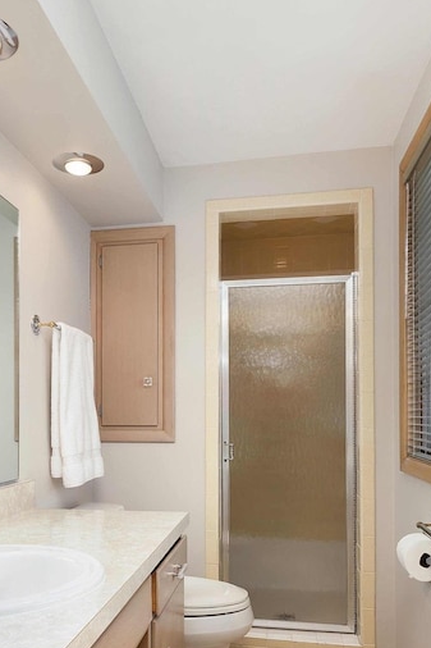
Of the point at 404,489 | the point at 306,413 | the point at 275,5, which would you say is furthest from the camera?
the point at 306,413

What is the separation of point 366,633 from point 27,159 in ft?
7.91

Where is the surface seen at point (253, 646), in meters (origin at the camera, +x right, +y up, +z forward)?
(0.18, -1.48, 2.50)

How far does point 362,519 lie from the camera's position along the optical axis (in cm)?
259

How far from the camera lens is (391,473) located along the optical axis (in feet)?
8.57

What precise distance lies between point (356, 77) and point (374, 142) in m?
0.56

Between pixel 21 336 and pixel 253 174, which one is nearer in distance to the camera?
pixel 21 336

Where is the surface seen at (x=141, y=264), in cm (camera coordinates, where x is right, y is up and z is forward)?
(-37, 28, 289)

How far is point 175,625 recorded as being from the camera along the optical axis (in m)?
1.64

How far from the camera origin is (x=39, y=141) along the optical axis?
1996mm

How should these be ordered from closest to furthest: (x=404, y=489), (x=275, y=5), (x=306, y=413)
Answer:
(x=275, y=5), (x=404, y=489), (x=306, y=413)

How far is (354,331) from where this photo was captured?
2.82 metres

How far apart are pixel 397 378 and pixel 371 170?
95 centimetres

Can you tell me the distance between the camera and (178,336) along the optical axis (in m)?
2.84

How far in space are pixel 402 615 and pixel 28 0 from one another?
2.48m

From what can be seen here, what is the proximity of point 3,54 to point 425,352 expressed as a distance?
1663mm

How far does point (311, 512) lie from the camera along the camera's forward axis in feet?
9.04

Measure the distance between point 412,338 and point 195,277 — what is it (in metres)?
1.04

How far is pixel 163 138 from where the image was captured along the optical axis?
2.70 meters

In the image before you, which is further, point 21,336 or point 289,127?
point 289,127

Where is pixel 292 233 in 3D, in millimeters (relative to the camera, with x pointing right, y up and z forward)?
(438, 504, 3616)

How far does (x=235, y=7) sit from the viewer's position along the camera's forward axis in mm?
1911
